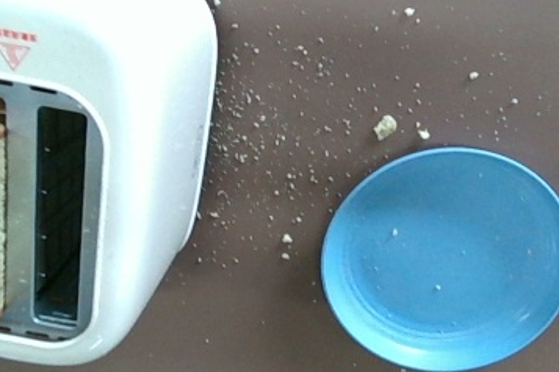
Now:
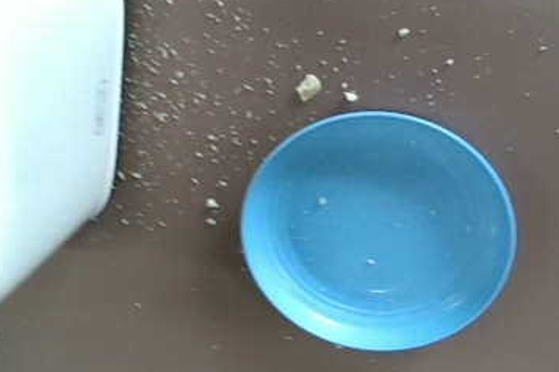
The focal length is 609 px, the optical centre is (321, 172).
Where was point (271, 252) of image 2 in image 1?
[345, 282]
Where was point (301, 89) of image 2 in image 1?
[378, 129]
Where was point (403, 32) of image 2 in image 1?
[473, 75]
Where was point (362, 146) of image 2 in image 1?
[435, 179]
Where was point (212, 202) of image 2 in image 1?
[287, 237]
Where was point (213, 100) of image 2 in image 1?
[293, 141]
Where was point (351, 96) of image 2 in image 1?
[424, 134]
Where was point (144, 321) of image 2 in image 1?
[213, 356]
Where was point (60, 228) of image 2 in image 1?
[163, 268]
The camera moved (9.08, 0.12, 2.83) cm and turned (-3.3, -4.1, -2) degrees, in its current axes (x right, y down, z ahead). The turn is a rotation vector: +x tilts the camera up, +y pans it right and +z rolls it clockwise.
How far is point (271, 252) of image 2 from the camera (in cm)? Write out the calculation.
Match in image 1: (345, 282)
Lens distortion: small
With the camera's turn undone = (345, 282) rotated by (3.3, 4.1, 2) degrees = (385, 248)
Parallax in x = 385 - 271 = 114 px
Pixels from centre = 385 - 321 = 64 px
Depth = (focal length × move right - pixels from centre × move ahead) / parallax = (609 × 9.08 - 64 × 2.83) / 114 = (5529.72 - 181.12) / 114 = 5348.6 / 114 = 46.9 cm
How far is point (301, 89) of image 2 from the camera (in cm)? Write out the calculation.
Match in image 1: (378, 129)
Lens distortion: small
With the camera's turn undone = (378, 129) rotated by (3.3, 4.1, 2) degrees = (425, 96)
Parallax in x = 425 - 301 = 124 px
Pixels from centre = 425 - 321 = 104 px
Depth = (focal length × move right - pixels from centre × move ahead) / parallax = (609 × 9.08 - 104 × 2.83) / 124 = (5529.72 - 294.32) / 124 = 5235.4 / 124 = 42.2 cm
